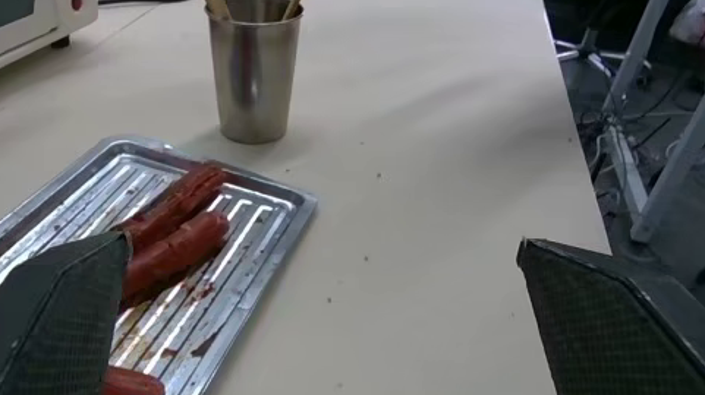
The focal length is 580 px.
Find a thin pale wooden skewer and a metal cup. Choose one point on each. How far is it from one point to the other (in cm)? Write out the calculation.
Thin pale wooden skewer: pixel (293, 6), depth ≈ 36.5 cm
Metal cup: pixel (254, 46), depth ≈ 34.7 cm
Offset in the image plane ≈ 3.9 cm
Depth offset = 36.5 − 34.7 = 1.8 cm
Total distance = √(offset in the image plane² + depth offset²) = √(3.9² + 1.8²) = 4.3 cm
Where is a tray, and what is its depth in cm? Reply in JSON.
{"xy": [176, 335], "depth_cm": 25.1}
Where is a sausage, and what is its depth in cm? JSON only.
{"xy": [195, 240], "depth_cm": 28.5}
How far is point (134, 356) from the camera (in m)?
0.242
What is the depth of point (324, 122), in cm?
42.3
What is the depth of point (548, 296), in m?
0.093
